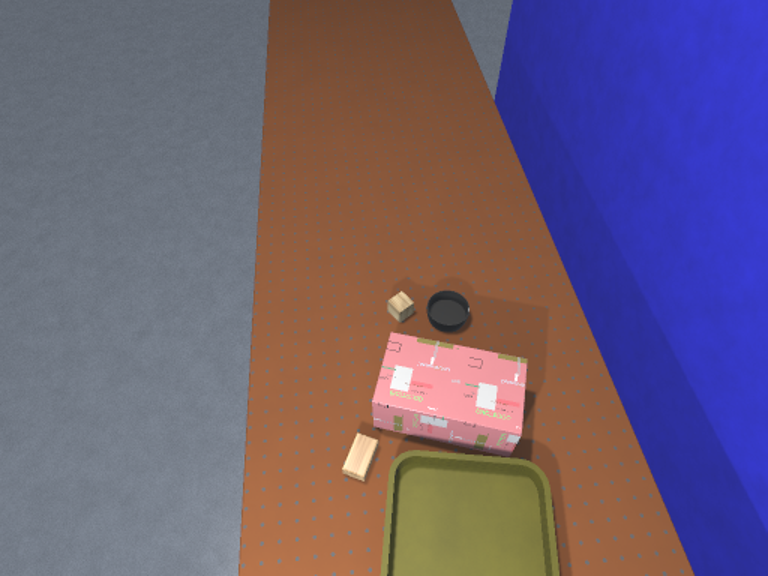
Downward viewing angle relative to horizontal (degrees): 53 deg
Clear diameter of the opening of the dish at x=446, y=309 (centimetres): 6.5cm
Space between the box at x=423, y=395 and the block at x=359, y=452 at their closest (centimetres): 2.2cm
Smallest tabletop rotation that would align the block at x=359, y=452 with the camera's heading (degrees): 21 deg
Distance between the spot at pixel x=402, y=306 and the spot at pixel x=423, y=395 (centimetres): 18.5cm
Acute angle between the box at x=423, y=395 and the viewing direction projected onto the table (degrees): 76 deg
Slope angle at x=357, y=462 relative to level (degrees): 1 deg
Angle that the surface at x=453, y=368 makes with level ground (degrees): 0 deg
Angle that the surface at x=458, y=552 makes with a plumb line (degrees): 90 deg
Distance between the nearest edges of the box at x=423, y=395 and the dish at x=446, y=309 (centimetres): 6.6cm
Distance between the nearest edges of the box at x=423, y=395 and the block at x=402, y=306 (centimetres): 7.1cm
